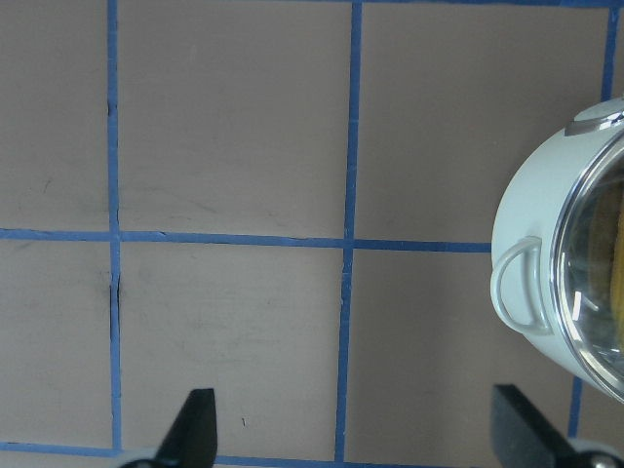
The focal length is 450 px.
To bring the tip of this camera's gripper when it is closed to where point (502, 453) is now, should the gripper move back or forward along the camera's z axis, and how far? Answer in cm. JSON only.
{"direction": "back", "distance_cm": 2.3}

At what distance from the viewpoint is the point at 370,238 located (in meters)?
0.451

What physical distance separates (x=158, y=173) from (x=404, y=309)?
283 millimetres

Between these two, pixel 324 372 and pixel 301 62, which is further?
pixel 324 372

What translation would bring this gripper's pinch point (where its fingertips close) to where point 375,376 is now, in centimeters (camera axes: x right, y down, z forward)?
(5.0, 8.9, 30.4)

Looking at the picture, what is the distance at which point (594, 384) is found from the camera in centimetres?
33.4

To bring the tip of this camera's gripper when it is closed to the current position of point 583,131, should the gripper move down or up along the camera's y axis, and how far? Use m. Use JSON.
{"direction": "up", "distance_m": 0.138}

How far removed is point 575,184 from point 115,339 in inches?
17.54

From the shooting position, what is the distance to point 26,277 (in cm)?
47.0

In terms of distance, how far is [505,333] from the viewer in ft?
1.489

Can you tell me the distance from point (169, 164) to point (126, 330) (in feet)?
0.586

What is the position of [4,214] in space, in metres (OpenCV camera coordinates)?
(-0.322, -0.019, 0.464)

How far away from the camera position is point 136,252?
0.462 meters

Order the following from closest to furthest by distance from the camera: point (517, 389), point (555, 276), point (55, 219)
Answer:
point (517, 389), point (555, 276), point (55, 219)

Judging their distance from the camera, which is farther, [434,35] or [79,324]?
[79,324]

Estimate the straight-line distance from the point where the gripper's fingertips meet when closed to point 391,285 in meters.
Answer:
0.301

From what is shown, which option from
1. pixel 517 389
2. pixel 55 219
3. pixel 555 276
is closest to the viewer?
pixel 517 389

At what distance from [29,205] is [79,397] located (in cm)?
20.9

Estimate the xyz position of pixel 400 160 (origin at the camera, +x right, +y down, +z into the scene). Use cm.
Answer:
(8.2, -7.1, 44.2)

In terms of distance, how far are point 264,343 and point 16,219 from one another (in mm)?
287

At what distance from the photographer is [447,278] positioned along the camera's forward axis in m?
0.451

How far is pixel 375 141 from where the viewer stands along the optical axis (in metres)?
0.441

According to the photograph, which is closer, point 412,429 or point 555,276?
point 555,276

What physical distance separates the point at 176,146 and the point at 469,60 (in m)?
0.296

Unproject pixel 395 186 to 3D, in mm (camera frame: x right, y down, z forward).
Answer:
(78, -46, 445)

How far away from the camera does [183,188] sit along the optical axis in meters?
0.454

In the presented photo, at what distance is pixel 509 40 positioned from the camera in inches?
16.82
